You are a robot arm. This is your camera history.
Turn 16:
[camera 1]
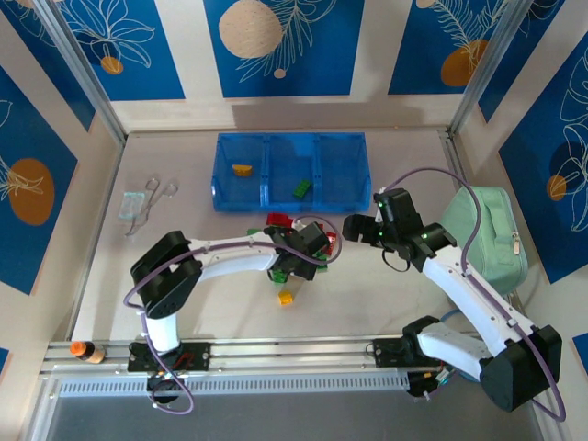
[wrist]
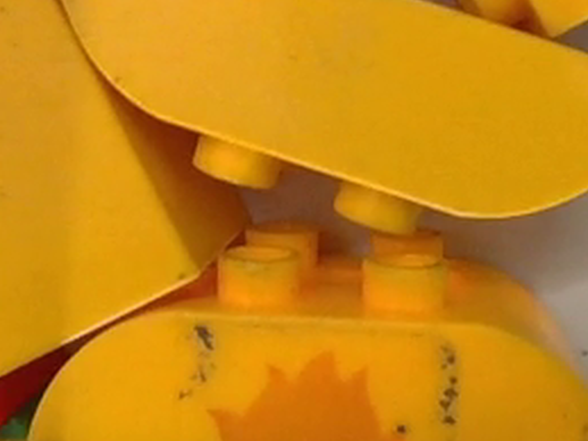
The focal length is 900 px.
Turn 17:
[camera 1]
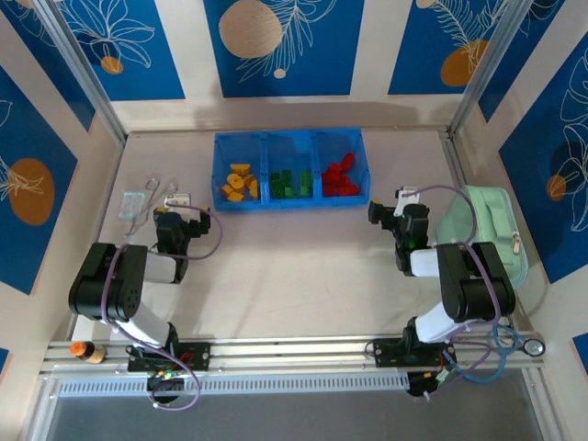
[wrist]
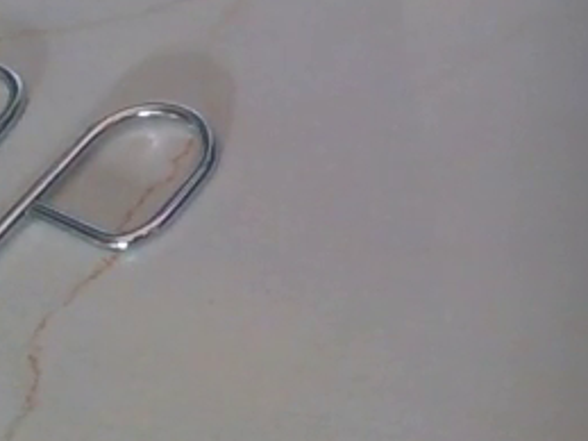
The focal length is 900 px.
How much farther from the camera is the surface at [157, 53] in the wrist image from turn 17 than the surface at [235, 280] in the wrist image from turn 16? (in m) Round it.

0.17 m

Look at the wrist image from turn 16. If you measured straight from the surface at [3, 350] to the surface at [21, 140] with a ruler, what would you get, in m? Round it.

Roughly 0.02 m

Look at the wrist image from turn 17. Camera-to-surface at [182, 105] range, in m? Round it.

Roughly 0.25 m

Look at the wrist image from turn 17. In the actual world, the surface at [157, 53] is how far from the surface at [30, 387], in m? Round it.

Roughly 0.11 m

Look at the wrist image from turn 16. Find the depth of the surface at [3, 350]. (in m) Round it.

Roughly 0.10 m

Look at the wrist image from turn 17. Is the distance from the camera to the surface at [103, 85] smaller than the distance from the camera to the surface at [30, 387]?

No

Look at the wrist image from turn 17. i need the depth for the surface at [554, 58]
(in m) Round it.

Roughly 0.23 m

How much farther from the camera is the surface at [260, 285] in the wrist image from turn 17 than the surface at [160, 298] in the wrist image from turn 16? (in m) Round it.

0.11 m

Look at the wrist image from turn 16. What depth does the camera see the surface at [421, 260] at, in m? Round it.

Roughly 0.10 m

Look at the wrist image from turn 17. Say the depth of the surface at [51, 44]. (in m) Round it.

Roughly 0.28 m

